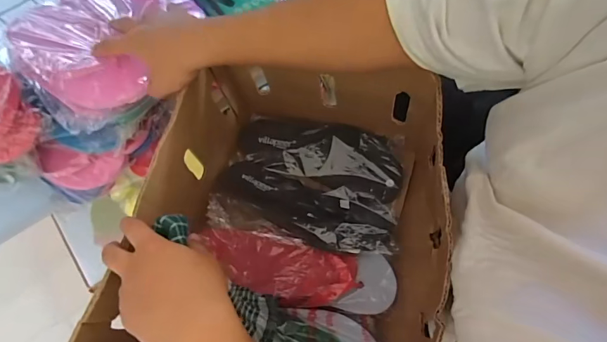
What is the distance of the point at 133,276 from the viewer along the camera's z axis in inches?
11.81

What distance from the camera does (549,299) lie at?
0.245 meters

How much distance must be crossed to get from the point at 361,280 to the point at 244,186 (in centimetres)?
20.7

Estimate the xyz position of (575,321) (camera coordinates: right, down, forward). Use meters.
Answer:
(0.157, 0.087, 0.222)

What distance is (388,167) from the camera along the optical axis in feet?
1.819

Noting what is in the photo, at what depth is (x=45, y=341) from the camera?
3.486ft

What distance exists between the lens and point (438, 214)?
46.8 cm

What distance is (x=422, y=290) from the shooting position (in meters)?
0.469

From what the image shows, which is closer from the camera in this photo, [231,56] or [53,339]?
[231,56]

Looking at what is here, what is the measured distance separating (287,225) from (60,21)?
0.406 metres

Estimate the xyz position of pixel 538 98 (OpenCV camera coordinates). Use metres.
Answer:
(0.177, -0.055, 0.291)

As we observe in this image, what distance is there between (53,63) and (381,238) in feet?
1.480

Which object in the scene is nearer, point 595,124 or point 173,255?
point 595,124

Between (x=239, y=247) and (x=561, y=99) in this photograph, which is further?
(x=239, y=247)

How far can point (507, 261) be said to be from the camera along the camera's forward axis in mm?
287

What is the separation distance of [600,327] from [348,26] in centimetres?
28.9

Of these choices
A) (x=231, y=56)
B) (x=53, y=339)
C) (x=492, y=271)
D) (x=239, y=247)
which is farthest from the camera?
(x=53, y=339)

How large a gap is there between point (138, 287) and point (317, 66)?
25.6cm

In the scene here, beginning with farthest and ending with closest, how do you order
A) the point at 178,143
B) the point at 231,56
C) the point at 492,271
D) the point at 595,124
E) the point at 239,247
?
the point at 239,247
the point at 178,143
the point at 231,56
the point at 492,271
the point at 595,124

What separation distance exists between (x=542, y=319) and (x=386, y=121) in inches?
13.64

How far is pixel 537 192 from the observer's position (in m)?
0.284

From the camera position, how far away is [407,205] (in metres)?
0.535

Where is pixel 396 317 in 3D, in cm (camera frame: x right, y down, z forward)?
(11.6, 18.2, 47.9)
